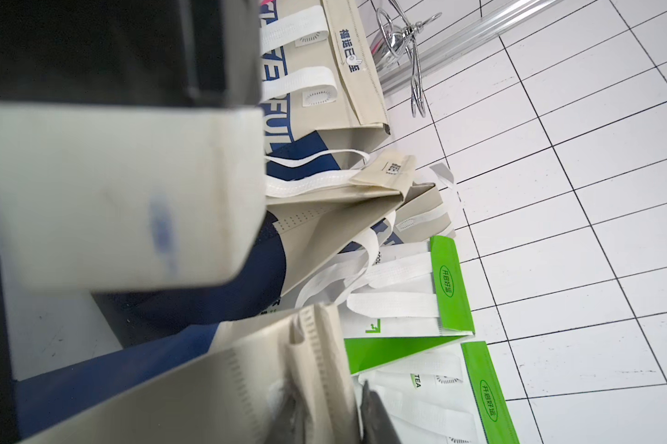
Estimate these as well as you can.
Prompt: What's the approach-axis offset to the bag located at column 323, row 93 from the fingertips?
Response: 0.256 m

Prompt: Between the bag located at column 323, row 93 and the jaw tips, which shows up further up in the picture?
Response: the bag located at column 323, row 93

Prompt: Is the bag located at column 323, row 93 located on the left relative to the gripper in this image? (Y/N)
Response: Y

